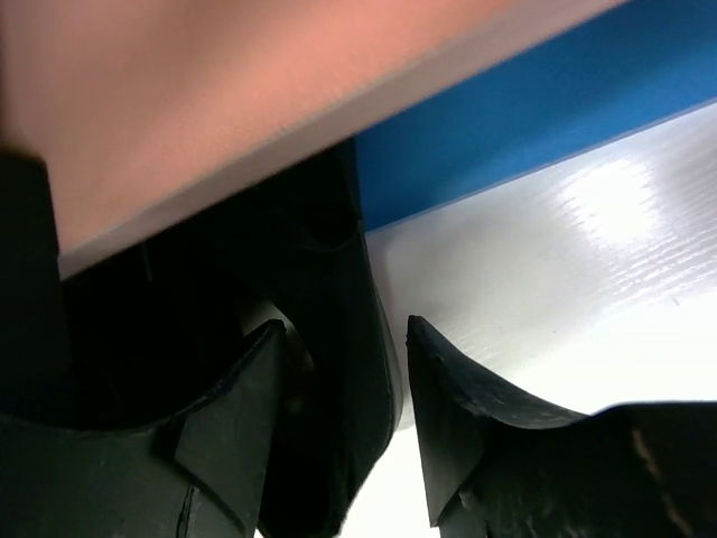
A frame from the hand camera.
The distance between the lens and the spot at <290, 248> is 7 in.
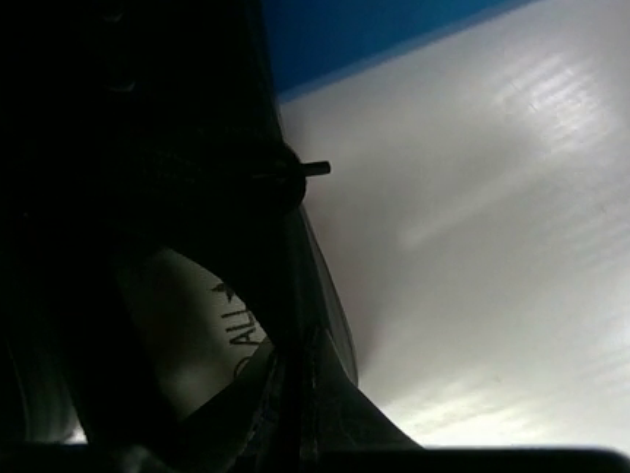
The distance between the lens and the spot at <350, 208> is 8 in.
